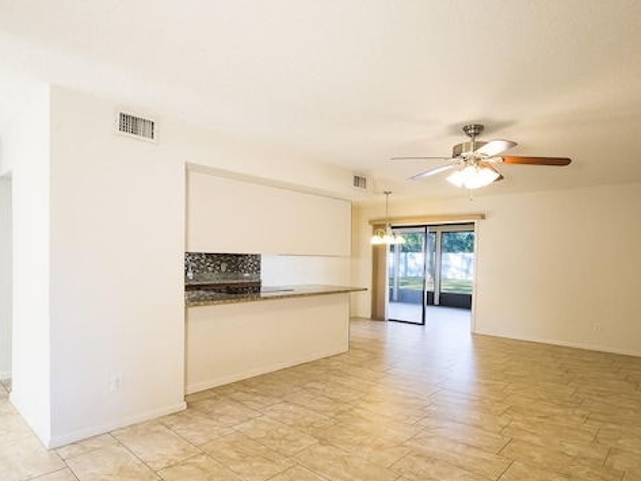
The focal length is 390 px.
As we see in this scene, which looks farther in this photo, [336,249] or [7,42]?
[336,249]

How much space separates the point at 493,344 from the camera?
6.35 meters

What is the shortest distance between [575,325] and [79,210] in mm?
6872

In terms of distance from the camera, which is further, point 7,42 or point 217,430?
point 217,430

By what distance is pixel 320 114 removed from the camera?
3.26m

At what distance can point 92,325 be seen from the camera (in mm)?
3056

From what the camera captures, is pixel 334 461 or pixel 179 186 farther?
pixel 179 186

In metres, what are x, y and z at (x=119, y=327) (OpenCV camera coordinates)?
(-1.61, 0.70, 3.21)

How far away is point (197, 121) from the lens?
352 centimetres

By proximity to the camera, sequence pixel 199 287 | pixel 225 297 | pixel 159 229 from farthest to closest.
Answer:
pixel 199 287 > pixel 225 297 > pixel 159 229

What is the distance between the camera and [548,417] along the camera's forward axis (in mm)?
3463

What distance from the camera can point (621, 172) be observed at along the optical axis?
506cm

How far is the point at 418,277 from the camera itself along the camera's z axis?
9.94 meters

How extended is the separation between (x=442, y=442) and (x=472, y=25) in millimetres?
2828

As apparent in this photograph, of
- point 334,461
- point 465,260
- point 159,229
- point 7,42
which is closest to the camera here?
point 7,42

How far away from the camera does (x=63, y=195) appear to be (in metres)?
2.90

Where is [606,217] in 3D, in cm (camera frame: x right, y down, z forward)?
(439, -35, 595)

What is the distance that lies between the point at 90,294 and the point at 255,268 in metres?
3.44

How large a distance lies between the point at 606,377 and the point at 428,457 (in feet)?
10.7

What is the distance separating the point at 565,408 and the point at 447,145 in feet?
9.09

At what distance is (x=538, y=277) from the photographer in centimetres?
657

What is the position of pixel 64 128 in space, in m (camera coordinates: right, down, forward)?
(-1.84, -0.81, 2.89)

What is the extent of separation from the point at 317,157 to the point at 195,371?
2726 mm
